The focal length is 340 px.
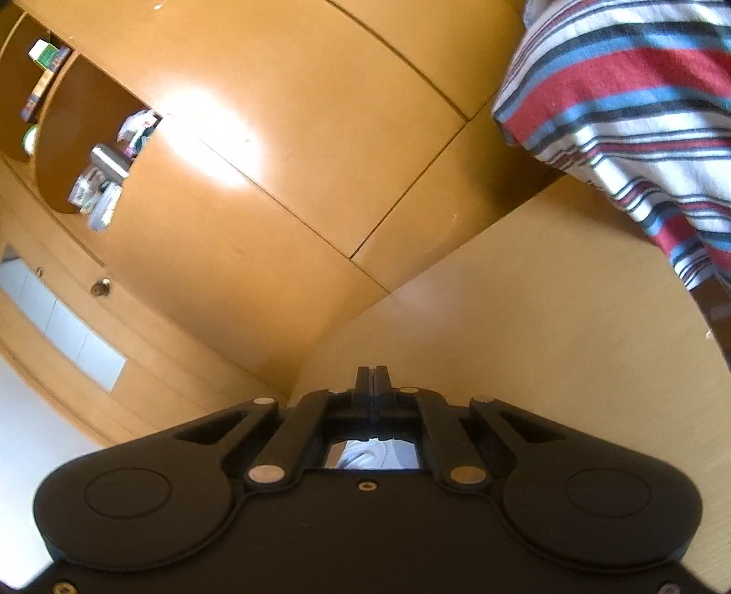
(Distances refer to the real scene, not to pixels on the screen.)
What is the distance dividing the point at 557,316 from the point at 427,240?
0.455m

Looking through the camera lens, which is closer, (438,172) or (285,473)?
(285,473)

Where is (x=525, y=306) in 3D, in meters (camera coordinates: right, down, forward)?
(0.160, -0.008, 0.331)

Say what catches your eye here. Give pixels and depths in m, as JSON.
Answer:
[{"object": "cabinet wall", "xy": [274, 183], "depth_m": 0.603}]

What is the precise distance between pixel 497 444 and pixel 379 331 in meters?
0.468

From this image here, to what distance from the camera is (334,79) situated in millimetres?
554

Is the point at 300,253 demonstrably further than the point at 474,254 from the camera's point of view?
Yes

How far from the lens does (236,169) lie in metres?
0.583

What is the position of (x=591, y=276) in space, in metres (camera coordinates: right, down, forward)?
(0.212, -0.036, 0.280)

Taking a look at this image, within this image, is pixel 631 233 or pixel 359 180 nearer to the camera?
pixel 631 233

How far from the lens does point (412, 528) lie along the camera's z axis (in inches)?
2.00

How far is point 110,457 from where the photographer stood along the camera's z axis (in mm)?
57

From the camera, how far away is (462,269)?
0.464 m

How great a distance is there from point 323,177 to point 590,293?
0.514m

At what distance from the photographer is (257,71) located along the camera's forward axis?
1.676 ft

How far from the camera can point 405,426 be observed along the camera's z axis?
0.103m

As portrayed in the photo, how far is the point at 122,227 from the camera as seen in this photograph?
2.036 ft

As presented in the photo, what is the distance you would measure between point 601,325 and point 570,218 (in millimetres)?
162
